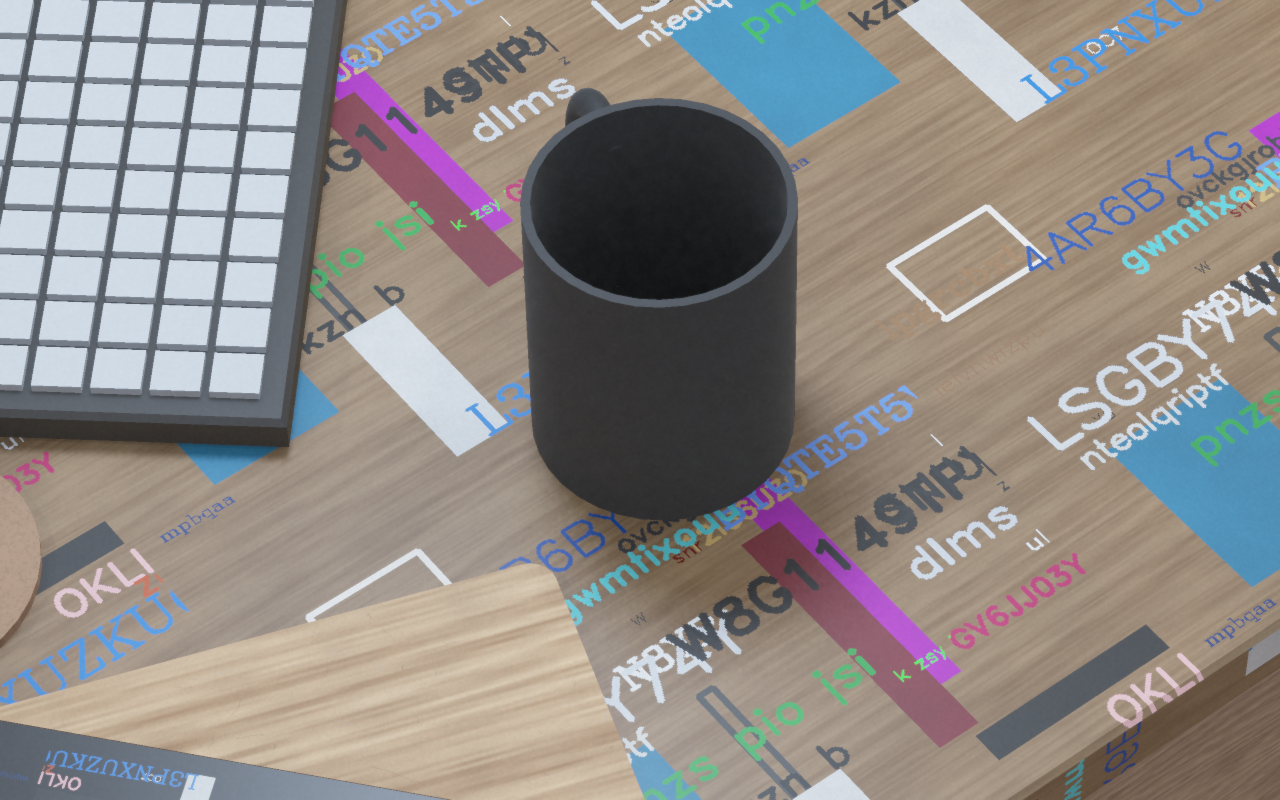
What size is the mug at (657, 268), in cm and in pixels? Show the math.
Physical span ≈ 13.3 cm
Opposite edges: (654, 519), (660, 98)
Span in the image = √((660 − 654)² + (519 − 98)²) = 421 px
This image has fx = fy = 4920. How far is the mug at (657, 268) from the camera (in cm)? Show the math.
Depth = focal length × physical span / span in the image = 4920 × 13.3 / 421 = 155.4 cm
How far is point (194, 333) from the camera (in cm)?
157.8
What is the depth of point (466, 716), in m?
1.50
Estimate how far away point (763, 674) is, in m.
1.51
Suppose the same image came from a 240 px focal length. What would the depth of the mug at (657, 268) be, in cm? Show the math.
Depth = focal length × physical span / span in the image = 240 × 13.3 / 421 = 7.6 cm
